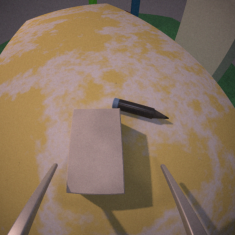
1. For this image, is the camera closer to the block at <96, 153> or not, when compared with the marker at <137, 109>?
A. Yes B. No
A.
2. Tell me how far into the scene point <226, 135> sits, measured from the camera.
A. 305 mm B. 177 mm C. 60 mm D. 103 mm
B.
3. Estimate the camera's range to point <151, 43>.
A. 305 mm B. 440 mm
A.
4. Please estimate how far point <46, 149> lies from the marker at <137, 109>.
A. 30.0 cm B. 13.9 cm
B.
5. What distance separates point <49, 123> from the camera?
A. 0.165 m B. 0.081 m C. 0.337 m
A.
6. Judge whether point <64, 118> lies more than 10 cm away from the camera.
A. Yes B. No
A.
